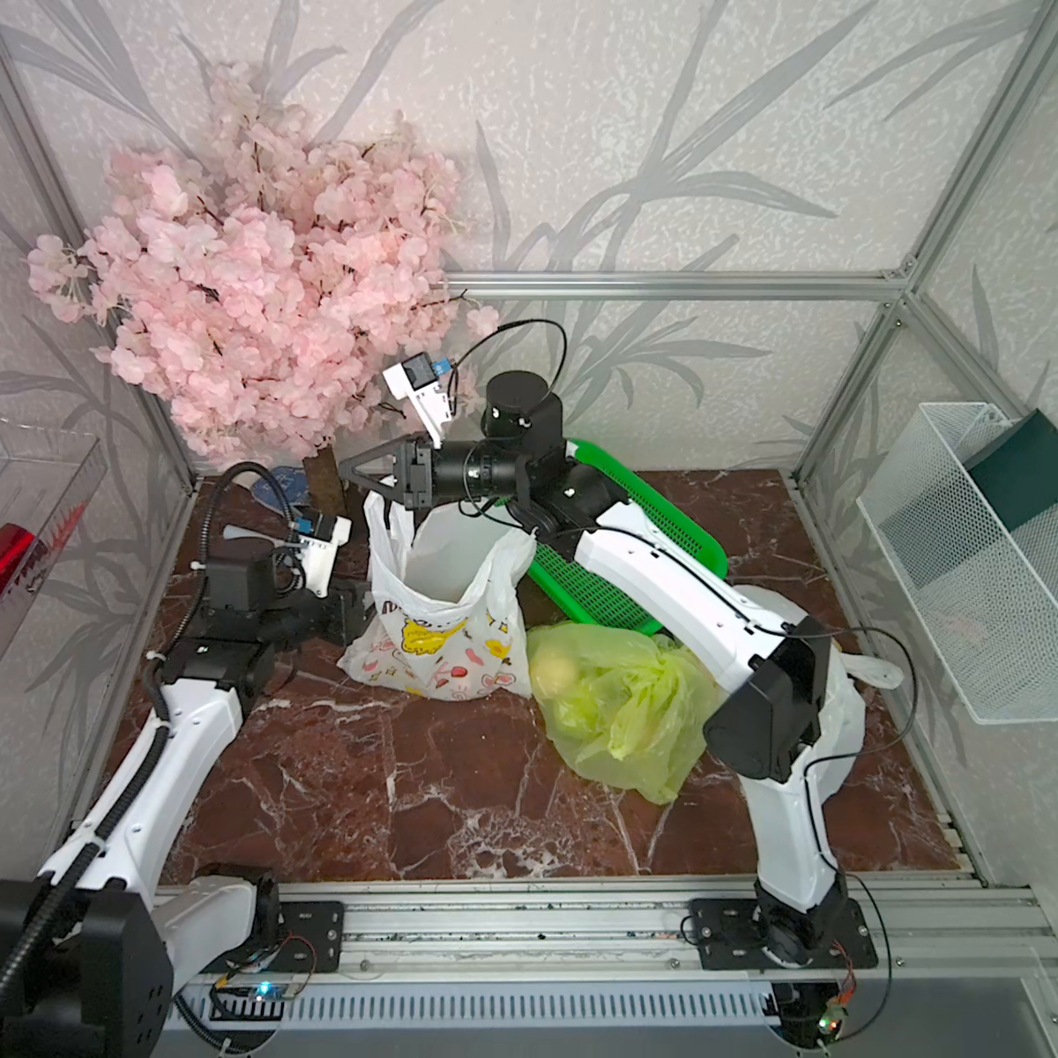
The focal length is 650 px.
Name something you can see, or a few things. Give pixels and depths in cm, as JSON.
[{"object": "dark green card", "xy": [1026, 466], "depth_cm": 74.9}, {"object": "white wire mesh basket", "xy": [1040, 626], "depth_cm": 62.3}]
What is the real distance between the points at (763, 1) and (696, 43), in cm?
7.6
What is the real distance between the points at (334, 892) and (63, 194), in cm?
96.5
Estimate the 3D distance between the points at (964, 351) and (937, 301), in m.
0.114
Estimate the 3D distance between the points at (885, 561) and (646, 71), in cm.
68.3
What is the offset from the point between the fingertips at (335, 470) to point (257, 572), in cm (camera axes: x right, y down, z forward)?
-6.9, 10.2, -3.2
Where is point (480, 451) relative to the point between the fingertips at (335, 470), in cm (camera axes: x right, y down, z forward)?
14.8, -1.6, -2.6
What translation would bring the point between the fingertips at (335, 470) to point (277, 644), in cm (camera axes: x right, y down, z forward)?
-6.1, 17.9, 0.6
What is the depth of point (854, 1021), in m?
0.703
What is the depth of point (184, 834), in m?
0.828
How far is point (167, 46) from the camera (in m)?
0.755
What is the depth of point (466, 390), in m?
0.869
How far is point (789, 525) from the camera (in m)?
1.162
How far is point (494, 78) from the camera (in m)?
0.785
